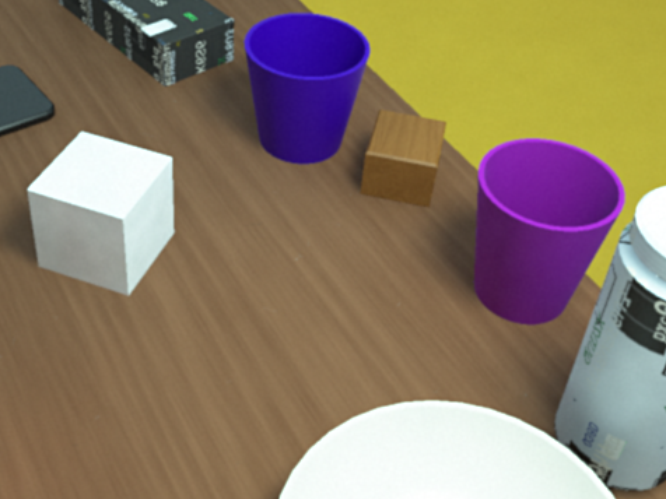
[request] Less than 80 centimetres between the lens and the cup at [532, 253]? Write 1 for yes and 0 for no.
[reply] 1
[request] Checking: how far is the jar at [663, 331] from the box at [146, 13]? Measure in cm. Number only.
[reply] 46.9
[request] in the picture how much farther away the spot at pixel [20, 148] is than the spot at pixel [630, 324]
Measure in cm. Number only.
[reply] 22.8
[request] Estimate the depth separation of the box at [146, 13] relative to the spot at pixel [544, 413]. Measure in cm. Number only.
[reply] 19.9
